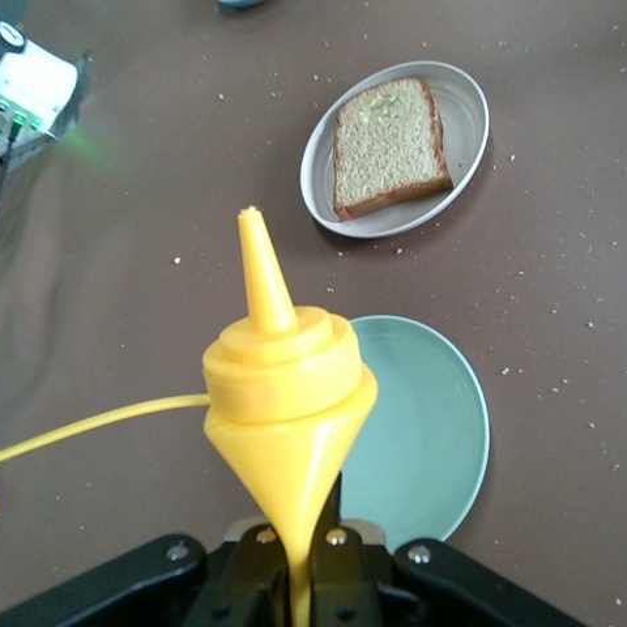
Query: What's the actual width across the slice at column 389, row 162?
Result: 11.0 centimetres.
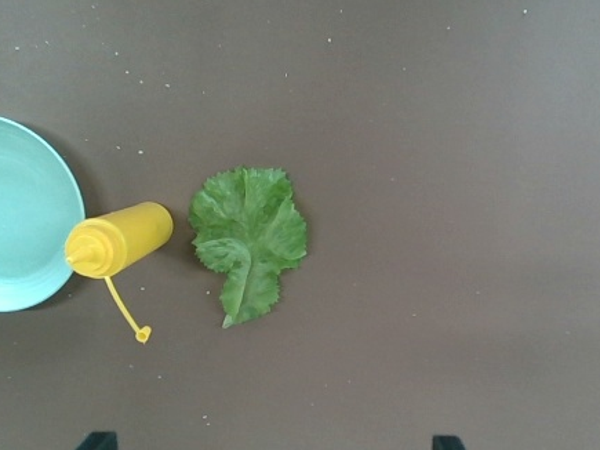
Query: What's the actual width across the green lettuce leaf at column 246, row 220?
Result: 10.9 centimetres.
